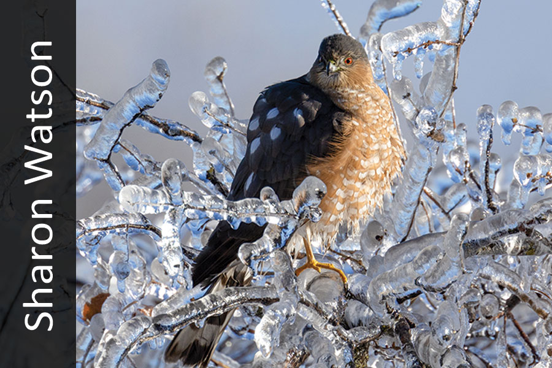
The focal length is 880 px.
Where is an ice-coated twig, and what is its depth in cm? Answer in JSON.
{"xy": [124, 119], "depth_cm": 67.4}
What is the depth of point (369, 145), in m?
0.866
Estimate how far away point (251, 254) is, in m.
0.584
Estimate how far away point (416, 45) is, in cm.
65.7
